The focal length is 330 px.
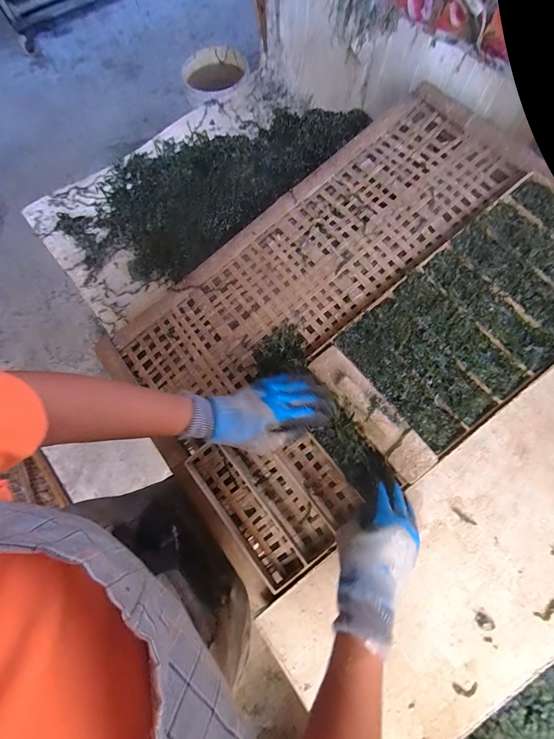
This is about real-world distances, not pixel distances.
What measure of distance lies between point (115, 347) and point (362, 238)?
477 millimetres

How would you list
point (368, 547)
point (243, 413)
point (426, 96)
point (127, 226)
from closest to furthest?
1. point (368, 547)
2. point (243, 413)
3. point (426, 96)
4. point (127, 226)

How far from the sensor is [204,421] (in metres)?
0.41

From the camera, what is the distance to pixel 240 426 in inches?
16.51

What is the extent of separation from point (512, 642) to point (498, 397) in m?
0.30

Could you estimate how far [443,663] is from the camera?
408 mm

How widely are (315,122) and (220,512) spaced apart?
2.929ft

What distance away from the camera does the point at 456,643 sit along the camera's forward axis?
1.343 feet

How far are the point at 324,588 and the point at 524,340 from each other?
1.473 ft

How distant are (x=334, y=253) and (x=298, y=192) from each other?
0.15m

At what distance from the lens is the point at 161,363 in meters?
0.59

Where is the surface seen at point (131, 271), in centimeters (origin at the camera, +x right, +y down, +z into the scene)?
(-32.3, -21.6, 73.6)

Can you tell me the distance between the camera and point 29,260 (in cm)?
155.1

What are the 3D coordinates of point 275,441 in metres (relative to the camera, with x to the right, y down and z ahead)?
(-0.003, 0.095, 0.437)

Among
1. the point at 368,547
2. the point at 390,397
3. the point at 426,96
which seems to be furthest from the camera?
the point at 426,96

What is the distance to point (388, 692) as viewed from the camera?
41.4 cm

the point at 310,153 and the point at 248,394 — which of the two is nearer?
the point at 248,394

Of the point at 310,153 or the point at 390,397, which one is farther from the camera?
the point at 310,153

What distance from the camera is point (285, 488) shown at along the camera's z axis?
0.52 metres

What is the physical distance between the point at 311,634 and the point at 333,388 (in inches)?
13.07

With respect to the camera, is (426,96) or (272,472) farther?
(426,96)

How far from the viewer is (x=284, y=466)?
1.711ft

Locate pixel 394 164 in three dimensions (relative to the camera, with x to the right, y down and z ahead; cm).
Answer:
(21.4, -37.3, 60.4)
